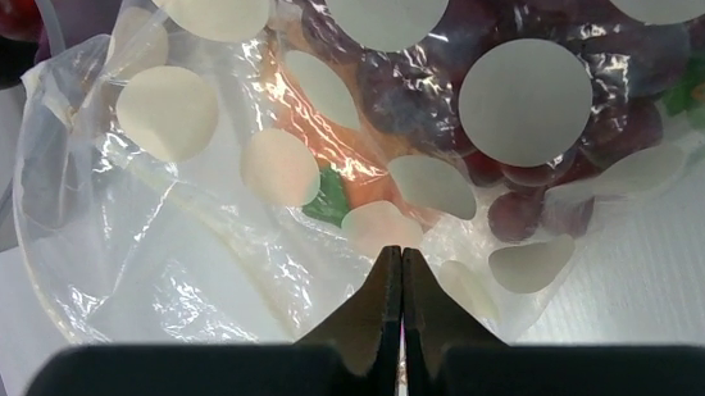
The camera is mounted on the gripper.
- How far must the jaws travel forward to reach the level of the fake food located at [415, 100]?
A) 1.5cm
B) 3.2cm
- A) 1.5cm
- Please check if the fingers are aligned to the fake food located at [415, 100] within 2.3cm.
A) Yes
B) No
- B) No
